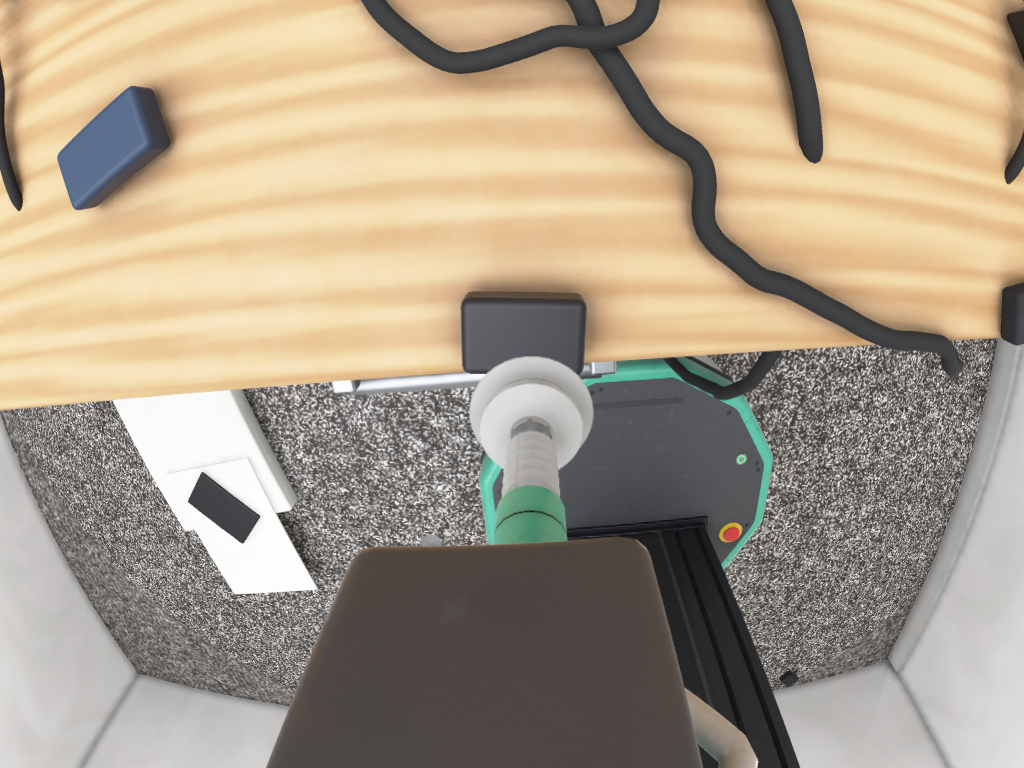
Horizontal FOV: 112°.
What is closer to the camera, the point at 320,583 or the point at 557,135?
the point at 557,135

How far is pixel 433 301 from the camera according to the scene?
30.9 cm

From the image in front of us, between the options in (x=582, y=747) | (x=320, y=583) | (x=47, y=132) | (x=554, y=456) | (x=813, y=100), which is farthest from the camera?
(x=320, y=583)

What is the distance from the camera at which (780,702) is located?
4.780 feet

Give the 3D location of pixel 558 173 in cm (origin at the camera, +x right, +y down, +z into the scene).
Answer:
(2.6, -11.8, 27.9)

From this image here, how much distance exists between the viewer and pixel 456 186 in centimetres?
28.4

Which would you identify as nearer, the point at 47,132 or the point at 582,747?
the point at 582,747

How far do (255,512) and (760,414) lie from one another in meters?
1.238

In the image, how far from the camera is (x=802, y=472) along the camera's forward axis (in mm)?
1165

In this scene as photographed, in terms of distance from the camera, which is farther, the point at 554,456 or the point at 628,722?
the point at 554,456

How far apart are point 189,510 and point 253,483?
0.264 metres

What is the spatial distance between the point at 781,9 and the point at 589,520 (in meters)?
0.848

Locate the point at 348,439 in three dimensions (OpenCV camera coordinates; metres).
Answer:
(-0.377, 0.128, 1.168)

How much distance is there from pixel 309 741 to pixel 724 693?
720 millimetres

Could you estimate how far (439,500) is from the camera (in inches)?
48.03

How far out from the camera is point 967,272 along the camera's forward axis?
0.282m

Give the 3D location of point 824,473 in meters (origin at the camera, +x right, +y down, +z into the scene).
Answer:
(0.796, 0.228, 1.166)

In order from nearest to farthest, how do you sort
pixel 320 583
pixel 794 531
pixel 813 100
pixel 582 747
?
pixel 582 747 → pixel 813 100 → pixel 794 531 → pixel 320 583

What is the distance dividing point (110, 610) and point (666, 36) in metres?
2.371

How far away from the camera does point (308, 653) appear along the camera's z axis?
4.855 feet

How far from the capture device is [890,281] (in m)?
0.290

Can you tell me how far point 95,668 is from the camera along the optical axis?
143.8 centimetres

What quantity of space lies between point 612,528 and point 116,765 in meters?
2.094
